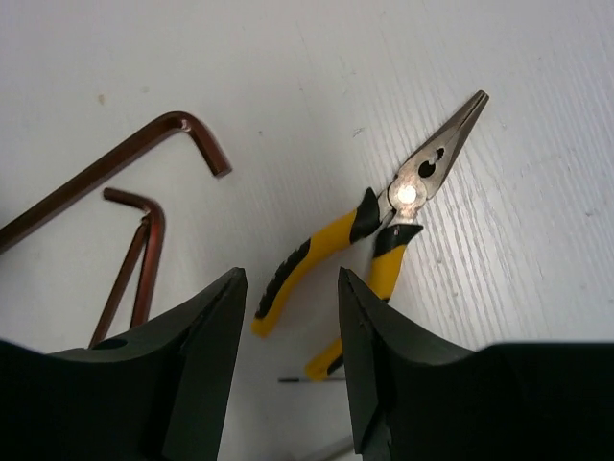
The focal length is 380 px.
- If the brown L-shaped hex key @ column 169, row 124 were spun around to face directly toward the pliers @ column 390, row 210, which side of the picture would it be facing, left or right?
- right
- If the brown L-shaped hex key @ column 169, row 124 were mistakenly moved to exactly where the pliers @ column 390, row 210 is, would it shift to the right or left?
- right
